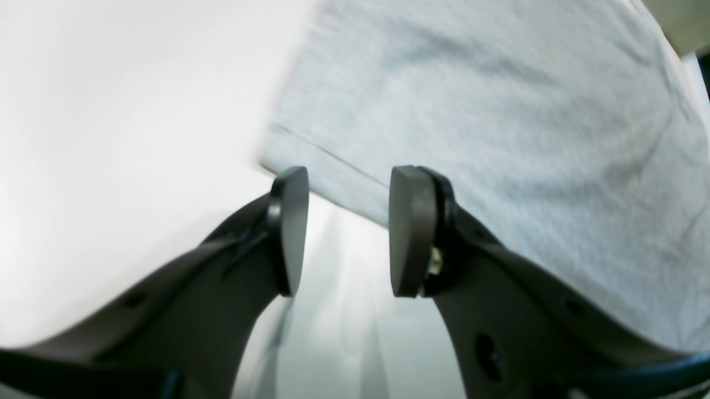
The depth of the surface at 474,354 is 0.077 m.
Measured point to point, the surface at 474,354 and the surface at 66,277 are 0.146 m apart.
From the viewpoint, the surface at 14,168 is farther than the surface at 430,221 by approximately 0.029 m.
From the lens, the surface at 57,306 is about 0.110 m away.
The distance between the lens and the surface at 14,181 is 0.112 m.
Seen from the camera, the surface at 13,249 lies at a depth of 0.108 m.
Straight-line distance, the surface at 14,168 to the surface at 57,306: 0.055 m.
